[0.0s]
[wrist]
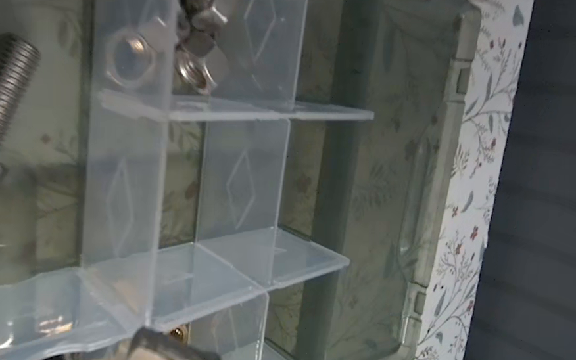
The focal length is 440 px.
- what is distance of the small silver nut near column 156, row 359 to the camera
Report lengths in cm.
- It's roughly 8.9 cm from the lens.
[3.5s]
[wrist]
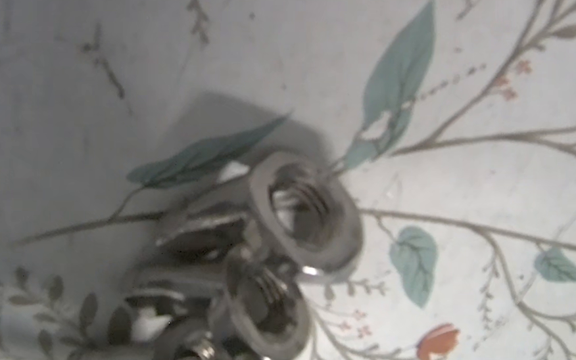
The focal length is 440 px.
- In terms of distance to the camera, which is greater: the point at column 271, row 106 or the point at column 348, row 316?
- I'd go with the point at column 348, row 316.
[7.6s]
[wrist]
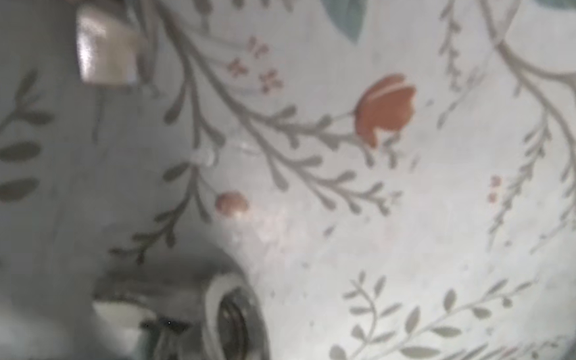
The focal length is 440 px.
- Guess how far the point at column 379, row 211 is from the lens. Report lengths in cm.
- 9.3 cm, roughly.
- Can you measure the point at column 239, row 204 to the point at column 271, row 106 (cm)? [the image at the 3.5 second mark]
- Approximately 1.7 cm.
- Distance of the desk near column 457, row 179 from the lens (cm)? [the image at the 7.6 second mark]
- Maybe 9.7 cm.
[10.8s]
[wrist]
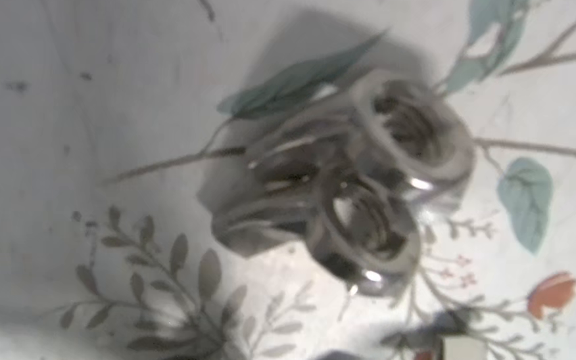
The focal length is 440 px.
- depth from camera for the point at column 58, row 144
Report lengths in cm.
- It's about 6.7 cm away.
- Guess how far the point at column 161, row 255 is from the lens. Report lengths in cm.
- 8.2 cm, roughly.
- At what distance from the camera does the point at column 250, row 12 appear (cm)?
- About 6.7 cm from the camera.
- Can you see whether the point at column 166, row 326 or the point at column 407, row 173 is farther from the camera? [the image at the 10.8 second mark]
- That would be the point at column 166, row 326.
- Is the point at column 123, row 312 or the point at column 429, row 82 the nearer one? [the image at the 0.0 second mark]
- It's the point at column 123, row 312.
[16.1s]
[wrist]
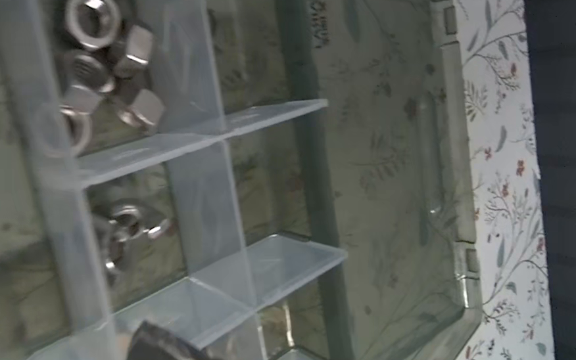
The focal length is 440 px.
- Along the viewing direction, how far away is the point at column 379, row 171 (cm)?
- 34.5 cm from the camera.
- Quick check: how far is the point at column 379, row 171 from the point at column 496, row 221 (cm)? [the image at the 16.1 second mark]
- Looks like 18.9 cm.
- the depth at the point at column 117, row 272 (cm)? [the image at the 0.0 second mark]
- Its depth is about 16.0 cm.
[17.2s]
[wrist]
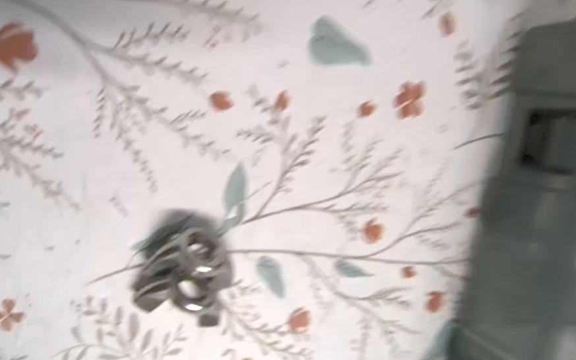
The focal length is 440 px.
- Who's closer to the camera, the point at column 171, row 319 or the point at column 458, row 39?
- The point at column 171, row 319, it seems.
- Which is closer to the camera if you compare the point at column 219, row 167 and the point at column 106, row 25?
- Pretty sure it's the point at column 106, row 25.
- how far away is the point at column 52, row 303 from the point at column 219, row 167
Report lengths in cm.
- Straight line: 8.5 cm.
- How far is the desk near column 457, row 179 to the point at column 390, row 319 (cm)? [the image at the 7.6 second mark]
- About 3.6 cm, straight-line.
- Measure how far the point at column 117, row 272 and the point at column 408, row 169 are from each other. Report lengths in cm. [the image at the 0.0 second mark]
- About 28.1 cm.
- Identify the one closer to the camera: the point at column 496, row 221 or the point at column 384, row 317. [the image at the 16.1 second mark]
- The point at column 384, row 317, it seems.
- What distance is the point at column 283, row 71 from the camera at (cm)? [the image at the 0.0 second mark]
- 18.3 cm from the camera.
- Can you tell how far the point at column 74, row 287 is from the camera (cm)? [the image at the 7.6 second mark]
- I'd say 7.5 cm.
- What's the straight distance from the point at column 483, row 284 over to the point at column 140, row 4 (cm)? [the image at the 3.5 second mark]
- I get 9.8 cm.
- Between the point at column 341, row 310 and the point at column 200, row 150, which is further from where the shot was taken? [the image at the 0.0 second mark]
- The point at column 341, row 310 sits farther back.
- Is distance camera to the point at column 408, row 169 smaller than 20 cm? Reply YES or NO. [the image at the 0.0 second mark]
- NO
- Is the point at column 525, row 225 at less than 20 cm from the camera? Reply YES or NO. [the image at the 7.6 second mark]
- YES
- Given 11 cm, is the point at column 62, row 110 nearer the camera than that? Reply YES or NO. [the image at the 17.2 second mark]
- NO
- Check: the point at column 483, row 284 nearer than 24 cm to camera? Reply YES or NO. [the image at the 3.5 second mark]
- YES
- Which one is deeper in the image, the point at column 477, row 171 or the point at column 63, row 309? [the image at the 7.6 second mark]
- The point at column 477, row 171 is the more distant one.
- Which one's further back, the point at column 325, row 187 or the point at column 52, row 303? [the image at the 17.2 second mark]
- The point at column 325, row 187, I'd say.
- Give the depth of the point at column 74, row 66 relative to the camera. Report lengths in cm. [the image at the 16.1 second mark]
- 17.1 cm, roughly.
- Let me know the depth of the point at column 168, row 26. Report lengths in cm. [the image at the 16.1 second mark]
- It's 18.1 cm away.
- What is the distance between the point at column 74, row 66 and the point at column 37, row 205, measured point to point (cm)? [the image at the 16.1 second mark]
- ~5.9 cm
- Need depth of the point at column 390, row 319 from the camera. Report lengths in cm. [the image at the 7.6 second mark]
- 11.2 cm or so.
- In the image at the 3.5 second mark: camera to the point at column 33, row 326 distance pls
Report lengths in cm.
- The depth is 7.7 cm.
